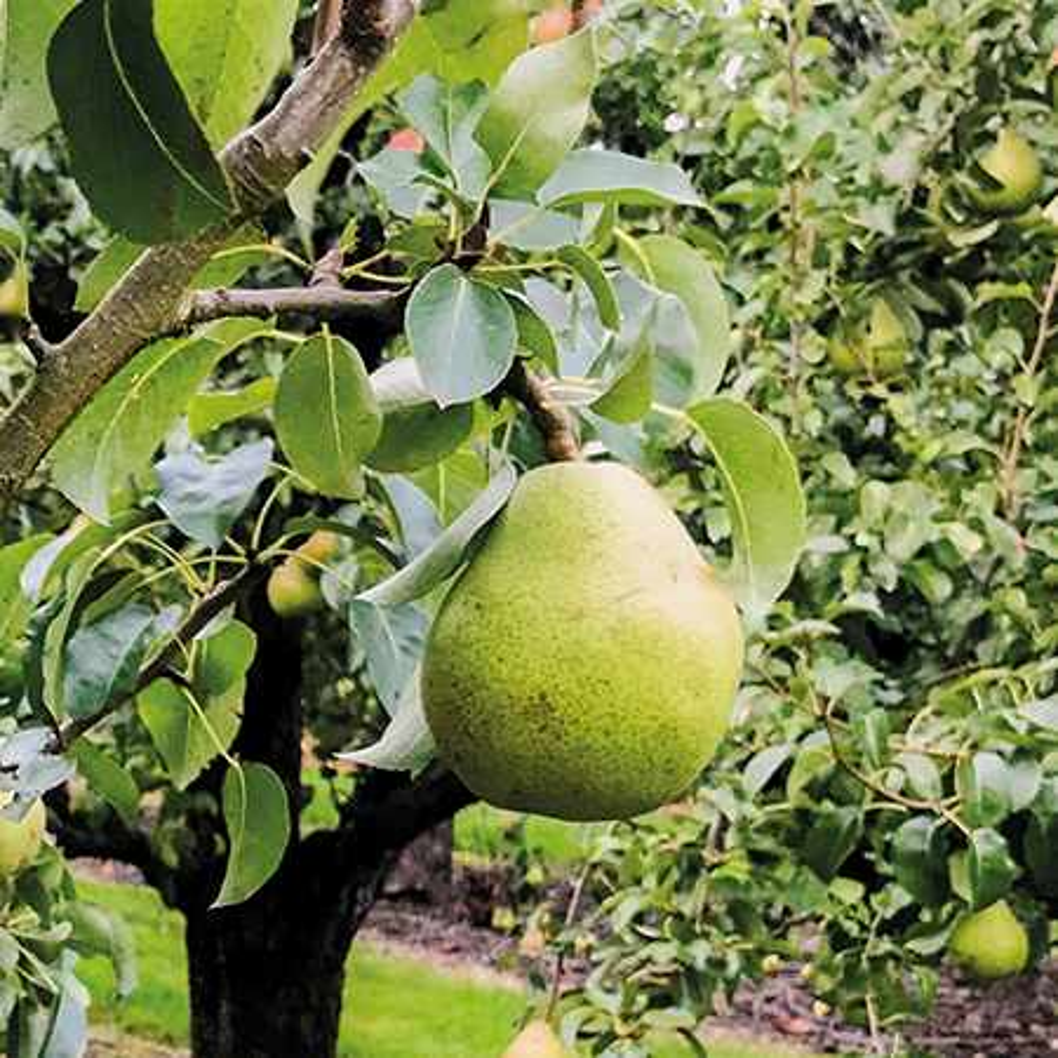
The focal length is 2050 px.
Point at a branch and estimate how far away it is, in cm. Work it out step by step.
Position in the image: (168, 650)
Endpoints: (55, 753), (264, 565)
Span in pixels = √((264 - 55)² + (753 - 565)²) = 281 px
Physical span ≈ 8.6 cm
Distance from the camera = focal length × physical span / span in pixels = 2050 × 8.6 / 281 = 62.7 cm
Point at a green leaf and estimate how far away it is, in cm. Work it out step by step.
Position in the image: (137, 414)
Endpoints: (64, 492), (226, 320)
Span in pixels = √((226 - 64)² + (492 - 320)²) = 236 px
Physical span ≈ 6.3 cm
Distance from the camera = focal length × physical span / span in pixels = 2050 × 6.3 / 236 = 54.7 cm
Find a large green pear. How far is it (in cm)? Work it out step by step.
Position in the image: (584, 652)
Endpoints: (556, 817), (612, 464)
Span in pixels = √((612 - 556)² + (817 - 464)²) = 357 px
Physical span ≈ 9.1 cm
Distance from the camera = focal length × physical span / span in pixels = 2050 × 9.1 / 357 = 52.3 cm
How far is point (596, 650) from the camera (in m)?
0.517
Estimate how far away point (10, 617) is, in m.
0.658
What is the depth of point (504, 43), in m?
0.525
